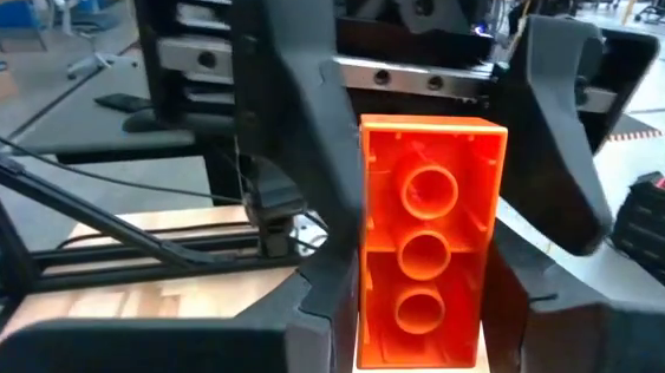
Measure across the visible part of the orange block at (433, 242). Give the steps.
Actual span ~ 2.8 cm
Edges: (364, 241), (488, 243)
Span in pixels = sqrt((488 - 364)**2 + (243 - 241)**2) = 124 px
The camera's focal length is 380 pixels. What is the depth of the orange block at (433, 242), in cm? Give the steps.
Depth = focal length * actual span / span in pixels = 380 * 2.8 / 124 = 8.6 cm
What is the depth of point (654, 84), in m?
4.54
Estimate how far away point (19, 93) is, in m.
3.30
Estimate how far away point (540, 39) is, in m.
0.12
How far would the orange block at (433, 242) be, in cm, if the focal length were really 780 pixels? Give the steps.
Depth = focal length * actual span / span in pixels = 780 * 2.8 / 124 = 17.6 cm
